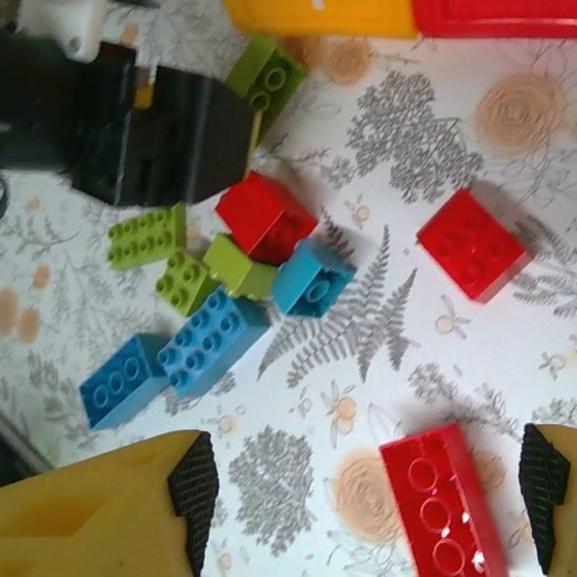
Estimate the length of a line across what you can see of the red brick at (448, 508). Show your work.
True size ≈ 3.6 cm
Endpoints: (403, 523), (486, 497)
Apparent size = √((486 - 403)² + (523 - 497)²) = 87 px
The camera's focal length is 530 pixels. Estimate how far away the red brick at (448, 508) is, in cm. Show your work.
Distance from the camera = focal length × true size / apparent size = 530 × 3.6 / 87 = 21.9 cm
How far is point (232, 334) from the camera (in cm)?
28.8
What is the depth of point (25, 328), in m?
0.421
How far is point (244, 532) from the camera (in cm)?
28.5
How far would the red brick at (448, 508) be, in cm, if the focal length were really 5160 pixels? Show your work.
Distance from the camera = focal length × true size / apparent size = 5160 × 3.6 / 87 = 213.5 cm
